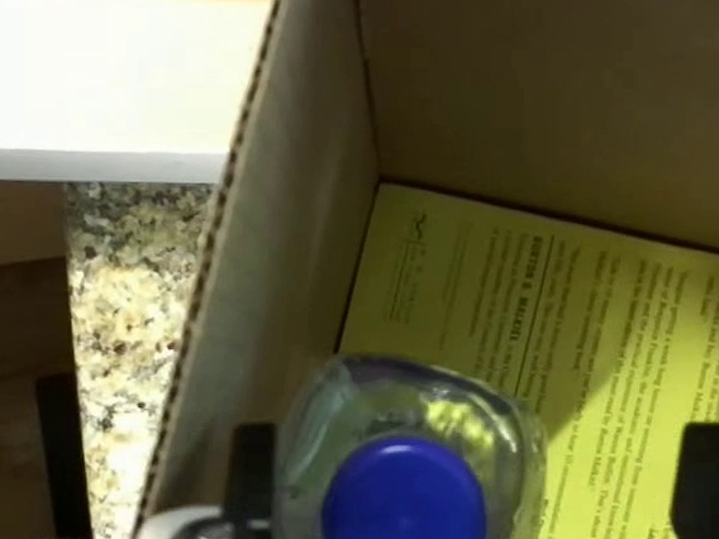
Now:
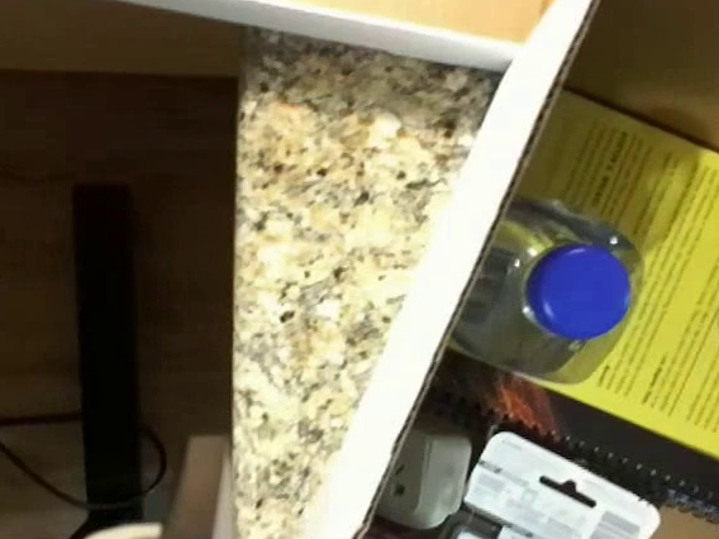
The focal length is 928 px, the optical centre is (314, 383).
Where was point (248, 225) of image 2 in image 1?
[93, 425]
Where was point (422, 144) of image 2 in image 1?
hidden
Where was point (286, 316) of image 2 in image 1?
hidden
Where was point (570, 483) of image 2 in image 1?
out of view
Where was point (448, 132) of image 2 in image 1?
hidden
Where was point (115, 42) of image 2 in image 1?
[45, 227]
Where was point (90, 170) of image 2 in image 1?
[54, 360]
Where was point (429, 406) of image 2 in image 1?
out of view
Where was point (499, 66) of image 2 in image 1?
hidden
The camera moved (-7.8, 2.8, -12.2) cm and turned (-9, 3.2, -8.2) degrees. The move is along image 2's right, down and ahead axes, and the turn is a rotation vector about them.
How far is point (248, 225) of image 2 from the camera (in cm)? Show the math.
Match in image 1: (93, 425)
Lens distortion: small
Without the rotation = (93, 425) rotated by (9, -3.2, 8.2) degrees = (42, 242)
Parallax in x = 42 − 248 = -206 px
Pixels from centre = 42 − 314 = -272 px
Depth = (focal length × move right − pixels from centre × move ahead) / parallax = (928 × (-7.8) − (-272) × (-12.2)) / (-206) = (-7238.4 − 3318.4) / (-206) = -10556.8 / (-206) = 51.2 cm
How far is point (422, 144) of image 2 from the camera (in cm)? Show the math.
Match in image 1: hidden, so can't triangulate
Depth by eye ≈ 50.4 cm
